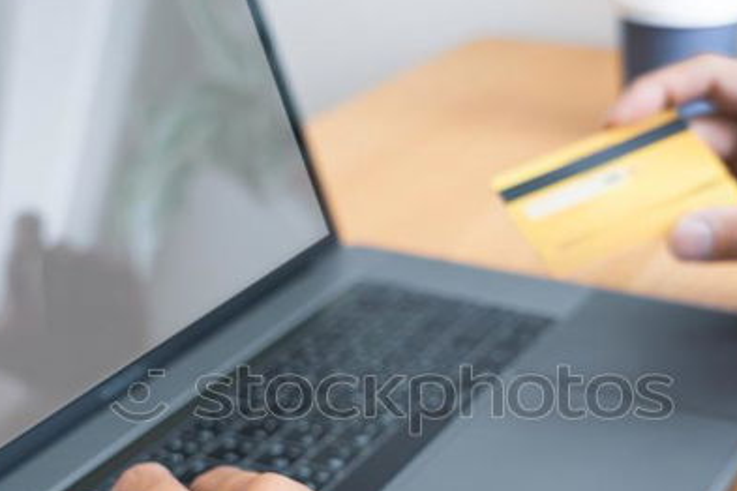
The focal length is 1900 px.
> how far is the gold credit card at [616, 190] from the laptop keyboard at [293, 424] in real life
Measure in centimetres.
15.9 centimetres
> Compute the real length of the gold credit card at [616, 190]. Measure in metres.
0.084 metres
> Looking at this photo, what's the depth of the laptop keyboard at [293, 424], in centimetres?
68.0 centimetres
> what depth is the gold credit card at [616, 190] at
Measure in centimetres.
73.0 centimetres
